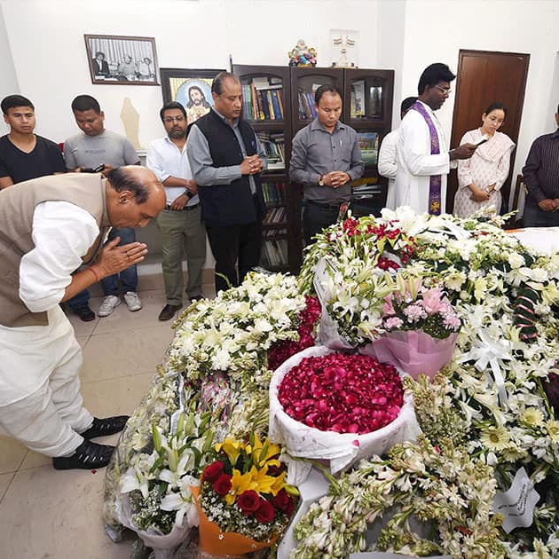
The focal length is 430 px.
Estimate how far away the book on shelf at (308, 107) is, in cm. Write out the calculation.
Edges: (305, 91), (307, 122)
Real size ≈ 26.9 cm
Size in the image = sqrt((307 - 305)^2 + (122 - 91)^2) = 31 px
Depth = focal length * real size / size in the image = 430 * 26.9 / 31 = 373.1 cm
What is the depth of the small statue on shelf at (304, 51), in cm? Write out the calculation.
Edges: (287, 53), (317, 53)
Real size ≈ 24.4 cm
Size in the image = 317 - 287 = 30 px
Depth = focal length * real size / size in the image = 430 * 24.4 / 30 = 349.7 cm
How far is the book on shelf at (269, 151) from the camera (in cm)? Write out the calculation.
Edges: (266, 131), (266, 171)
Real size ≈ 34.8 cm
Size in the image = 171 - 131 = 40 px
Depth = focal length * real size / size in the image = 430 * 34.8 / 40 = 374.1 cm
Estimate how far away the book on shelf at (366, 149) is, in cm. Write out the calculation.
Edges: (368, 132), (368, 165)
Real size ≈ 30.3 cm
Size in the image = 165 - 132 = 33 px
Depth = focal length * real size / size in the image = 430 * 30.3 / 33 = 394.8 cm
